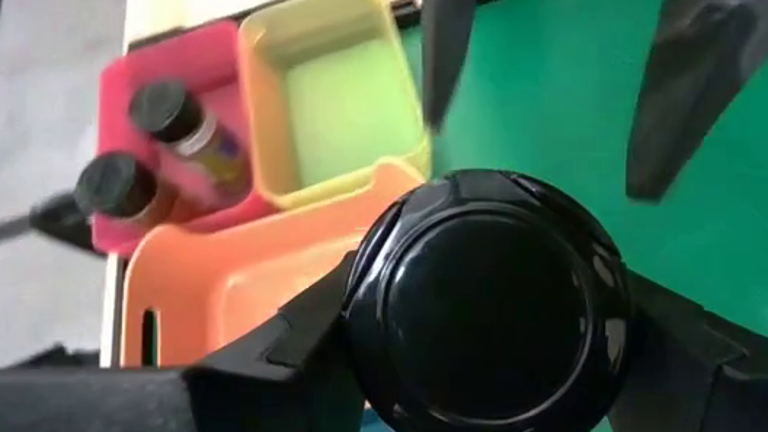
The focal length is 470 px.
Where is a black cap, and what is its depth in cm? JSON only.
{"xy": [165, 111], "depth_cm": 32.1}
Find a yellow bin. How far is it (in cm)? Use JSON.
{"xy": [332, 104], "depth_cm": 43.0}
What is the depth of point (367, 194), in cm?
32.9
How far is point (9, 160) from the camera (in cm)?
161.5
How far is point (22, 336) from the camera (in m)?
1.31
